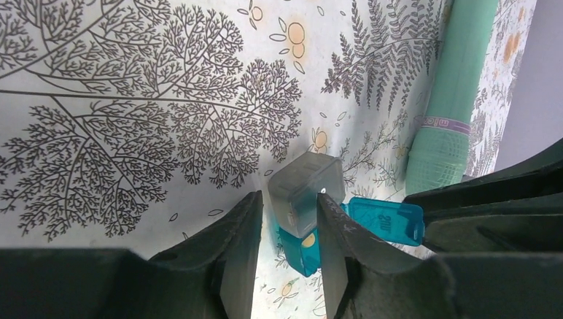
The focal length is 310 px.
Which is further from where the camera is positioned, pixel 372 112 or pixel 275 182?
pixel 372 112

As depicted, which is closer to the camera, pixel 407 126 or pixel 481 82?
pixel 407 126

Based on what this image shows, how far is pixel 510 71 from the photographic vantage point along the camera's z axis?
475 millimetres

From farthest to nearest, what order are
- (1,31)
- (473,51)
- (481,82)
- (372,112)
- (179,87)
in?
1. (481,82)
2. (473,51)
3. (372,112)
4. (179,87)
5. (1,31)

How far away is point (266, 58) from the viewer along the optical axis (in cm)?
13.8

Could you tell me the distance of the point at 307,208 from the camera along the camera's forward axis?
0.147 meters

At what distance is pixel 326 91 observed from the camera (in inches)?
6.79

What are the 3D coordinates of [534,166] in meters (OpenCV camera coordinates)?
(0.144, 0.004, 0.172)

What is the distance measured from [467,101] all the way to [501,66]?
10.10 inches

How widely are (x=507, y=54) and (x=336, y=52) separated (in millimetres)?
409

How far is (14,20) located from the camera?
8.1cm

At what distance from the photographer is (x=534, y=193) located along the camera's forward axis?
17.1 cm

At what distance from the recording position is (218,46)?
121 mm

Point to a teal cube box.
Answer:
(313, 251)

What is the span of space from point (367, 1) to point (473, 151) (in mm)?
342

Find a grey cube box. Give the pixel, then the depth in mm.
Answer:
(306,189), 143 mm

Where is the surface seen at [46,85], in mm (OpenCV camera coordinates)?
(-65, -21, 88)

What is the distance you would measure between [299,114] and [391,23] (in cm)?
10.0

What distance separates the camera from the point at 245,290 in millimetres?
97
